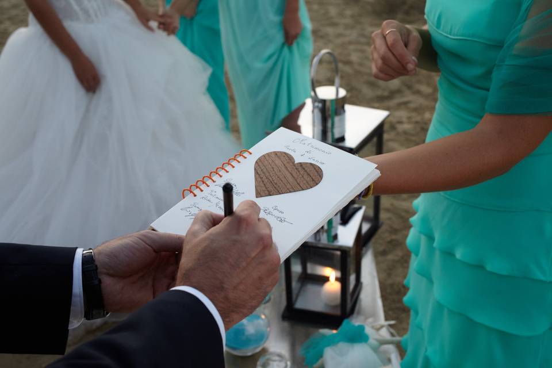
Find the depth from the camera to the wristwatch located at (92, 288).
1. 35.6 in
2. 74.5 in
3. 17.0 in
1.
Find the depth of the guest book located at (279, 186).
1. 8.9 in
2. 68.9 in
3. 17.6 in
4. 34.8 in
4.
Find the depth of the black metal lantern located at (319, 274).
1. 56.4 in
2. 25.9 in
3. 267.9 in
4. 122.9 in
1.
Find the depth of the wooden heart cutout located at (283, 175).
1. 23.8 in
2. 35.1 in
2.
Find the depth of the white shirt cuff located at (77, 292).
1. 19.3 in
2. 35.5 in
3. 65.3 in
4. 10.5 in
2.
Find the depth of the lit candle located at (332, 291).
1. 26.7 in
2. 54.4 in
2.
